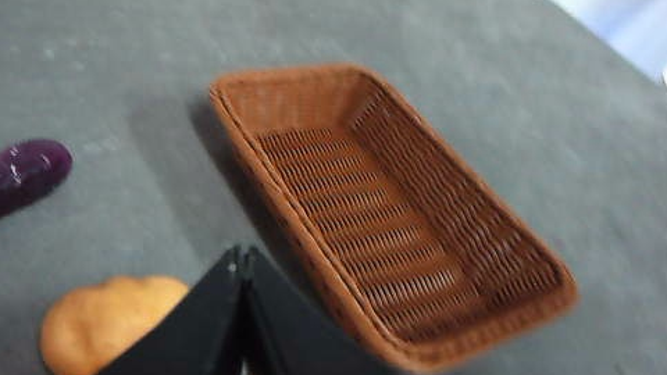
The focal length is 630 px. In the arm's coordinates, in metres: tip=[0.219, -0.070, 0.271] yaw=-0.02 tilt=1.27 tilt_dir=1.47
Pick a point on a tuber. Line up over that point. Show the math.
Tuber: at (107, 321)
Where the gripper would land: below the image
Gap right in the image ~ -0.022 m
Gap up in the image ~ 0.125 m
Image right, in the arm's axes = (cos(yaw), sin(yaw)) = (cos(-0.02), sin(-0.02)) = (1.000, -0.020)
Image up, in the arm's axes = (-sin(yaw), cos(yaw)) = (0.020, 1.000)
Move = gap right * image right + gap up * image up = -0.022 * (1.000, -0.020) + 0.125 * (0.020, 1.000) = (-0.019, 0.125) m
Target = tip + move = (0.219, -0.070) + (-0.019, 0.125) = (0.200, 0.055) m
Distance to move = sqrt((-0.019)**2 + 0.125**2) = 0.126 m
Lined up before the move (within 0.02 m)? 0.126 >= 0.02, so no
